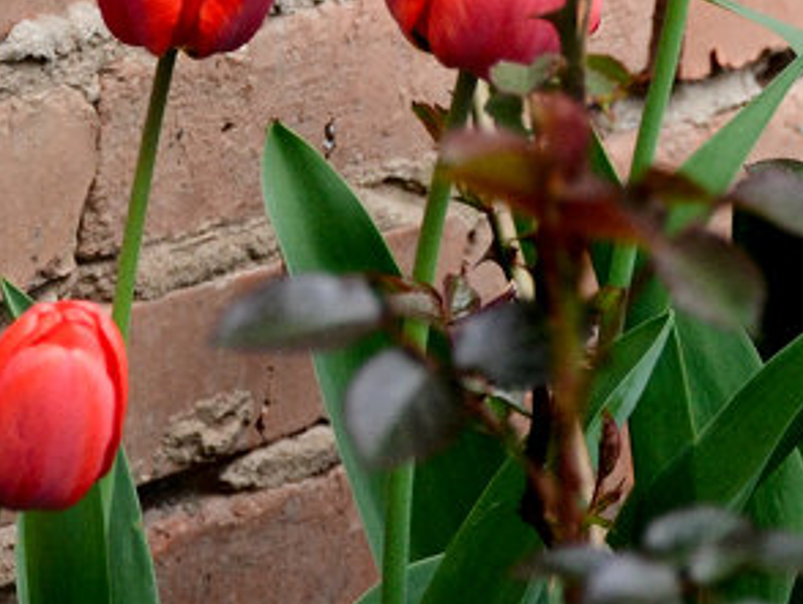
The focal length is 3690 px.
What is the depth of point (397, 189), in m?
1.34
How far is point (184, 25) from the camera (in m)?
0.97
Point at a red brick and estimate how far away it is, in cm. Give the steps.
Pixel: (255, 94)
Opposite edges: (91, 192), (427, 58)
Apparent size = sqrt((427 - 91)^2 + (192 - 58)^2) = 362 px
Real size ≈ 12.7 cm
Distance = focal length * real size / apparent size = 3690 * 12.7 / 362 = 129.5 cm
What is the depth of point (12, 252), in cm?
123.8
